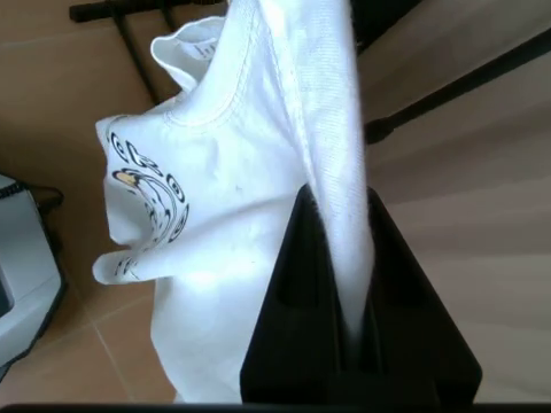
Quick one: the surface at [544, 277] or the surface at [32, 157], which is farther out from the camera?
the surface at [32, 157]
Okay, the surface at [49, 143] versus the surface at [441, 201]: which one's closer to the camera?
the surface at [441, 201]
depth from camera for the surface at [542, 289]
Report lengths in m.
roughly 0.673m
